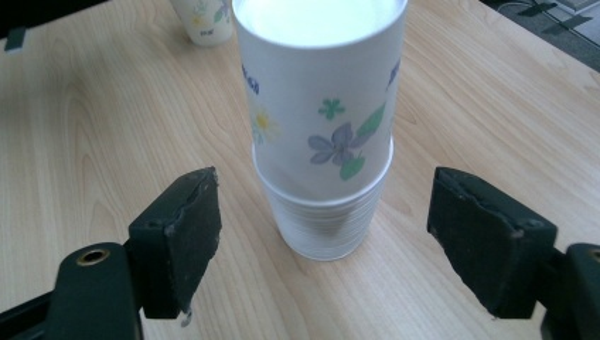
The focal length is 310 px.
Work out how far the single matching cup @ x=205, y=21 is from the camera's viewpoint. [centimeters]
About 33.5 cm.
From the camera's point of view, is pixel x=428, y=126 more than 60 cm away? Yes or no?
no
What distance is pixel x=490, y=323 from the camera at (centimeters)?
19.9 cm.
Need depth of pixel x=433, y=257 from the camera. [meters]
It's roughly 0.223 m from the lens.
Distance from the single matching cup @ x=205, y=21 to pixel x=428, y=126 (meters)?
I'd say 0.258 m.
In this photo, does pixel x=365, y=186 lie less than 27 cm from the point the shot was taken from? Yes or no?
yes
